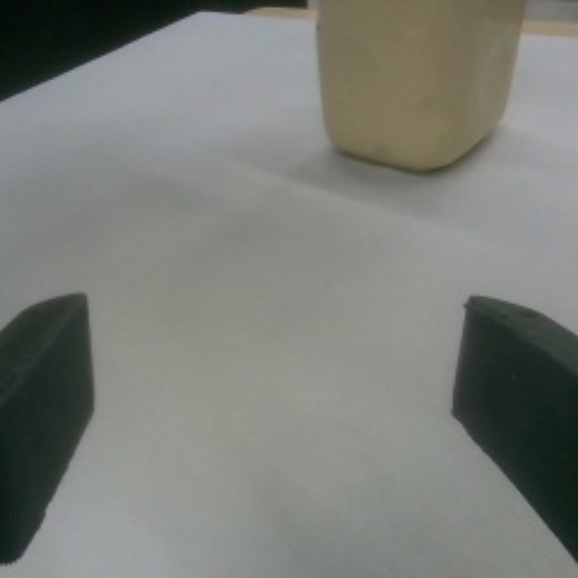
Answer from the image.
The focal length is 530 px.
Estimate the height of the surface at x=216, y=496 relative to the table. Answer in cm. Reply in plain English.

It's 0.0 cm up.

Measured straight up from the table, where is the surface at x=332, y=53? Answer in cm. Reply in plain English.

It's 6.2 cm up.

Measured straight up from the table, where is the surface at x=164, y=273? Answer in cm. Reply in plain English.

Its height is 0.0 cm.

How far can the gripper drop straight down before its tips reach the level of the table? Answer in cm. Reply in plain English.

The tips are 7.6 cm up.

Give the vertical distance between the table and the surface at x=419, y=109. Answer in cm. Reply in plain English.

Its height is 3.9 cm.

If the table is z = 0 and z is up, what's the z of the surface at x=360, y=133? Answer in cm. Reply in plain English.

Its height is 2.0 cm.

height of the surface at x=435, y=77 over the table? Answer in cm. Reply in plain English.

It's 5.5 cm up.

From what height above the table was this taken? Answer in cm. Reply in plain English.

It's 15.5 cm up.

